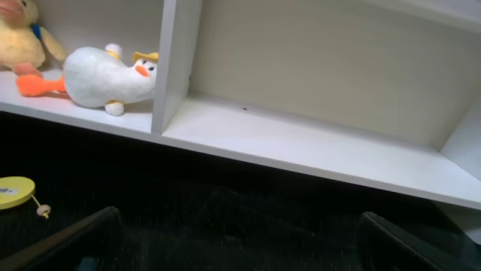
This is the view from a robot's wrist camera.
Work out how far left or right the yellow duck near <22, 35> is from the claw.
Answer: left: 12.6 in
Robot self-check: advance 28 in in gripper direction; still short of the yellow duck near <22, 35>?
Answer: no
Which vertical adjustment, up or down in the camera picture, aims the jaws straight at the yellow duck near <22, 35>?
Answer: up
